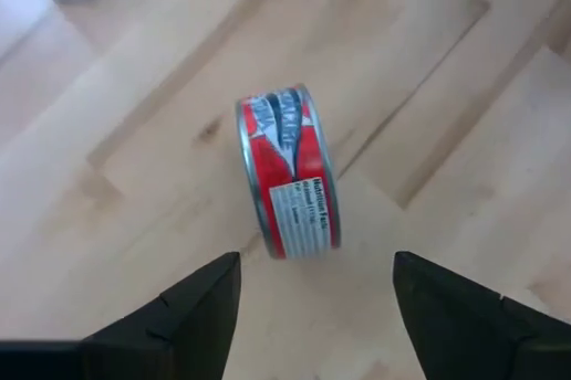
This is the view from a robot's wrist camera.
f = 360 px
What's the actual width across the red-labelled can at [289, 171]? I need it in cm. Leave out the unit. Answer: 3
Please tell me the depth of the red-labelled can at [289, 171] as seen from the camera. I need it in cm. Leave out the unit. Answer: 14
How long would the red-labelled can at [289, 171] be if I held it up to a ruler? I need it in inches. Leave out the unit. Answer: 3
